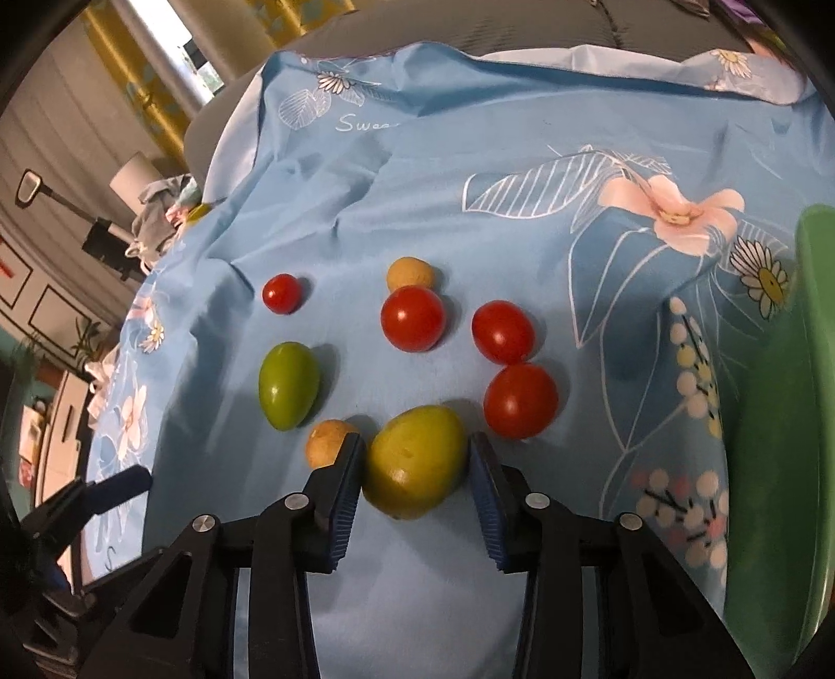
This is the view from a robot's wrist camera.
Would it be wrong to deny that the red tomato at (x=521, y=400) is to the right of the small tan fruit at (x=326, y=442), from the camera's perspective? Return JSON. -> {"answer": "yes"}
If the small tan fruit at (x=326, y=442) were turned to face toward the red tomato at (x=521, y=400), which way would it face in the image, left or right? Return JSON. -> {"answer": "right"}
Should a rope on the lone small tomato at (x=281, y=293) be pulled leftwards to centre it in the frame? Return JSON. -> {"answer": "no"}
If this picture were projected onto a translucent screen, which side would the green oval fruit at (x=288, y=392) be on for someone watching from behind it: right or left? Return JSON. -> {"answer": "right"}
